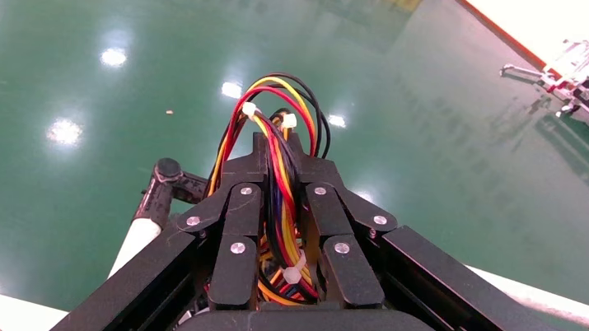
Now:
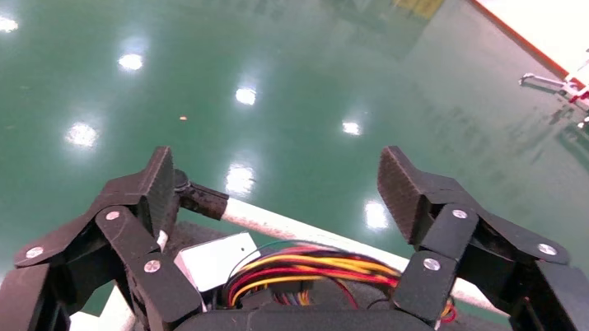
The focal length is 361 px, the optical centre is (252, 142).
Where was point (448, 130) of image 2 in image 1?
[433, 121]
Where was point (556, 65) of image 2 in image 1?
[534, 56]
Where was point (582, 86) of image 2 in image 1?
[559, 76]
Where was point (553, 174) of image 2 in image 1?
[533, 162]
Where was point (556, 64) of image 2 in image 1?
[534, 55]
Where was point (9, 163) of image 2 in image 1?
out of view
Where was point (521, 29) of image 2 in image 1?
[501, 21]
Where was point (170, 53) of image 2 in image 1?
[154, 46]
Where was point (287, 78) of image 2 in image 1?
[274, 71]
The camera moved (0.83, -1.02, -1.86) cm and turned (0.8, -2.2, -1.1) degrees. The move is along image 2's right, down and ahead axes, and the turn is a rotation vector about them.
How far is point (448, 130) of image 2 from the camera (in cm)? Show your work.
Match in image 1: (433, 121)
Lens distortion: small
With the camera's turn undone = (433, 121) rotated by (-0.8, 2.2, 1.1) degrees = (451, 129)
Shift in x = 451 - 448 = 3 px, too small to triangulate
Estimated depth ≈ 297.6 cm
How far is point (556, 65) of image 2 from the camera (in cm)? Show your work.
Match in image 1: (534, 56)
Lens distortion: small
With the camera's turn undone = (534, 56) rotated by (-0.8, 2.2, 1.1) degrees = (558, 64)
Shift in x = 558 - 556 = 2 px, too small to triangulate
Estimated depth ≈ 543.2 cm
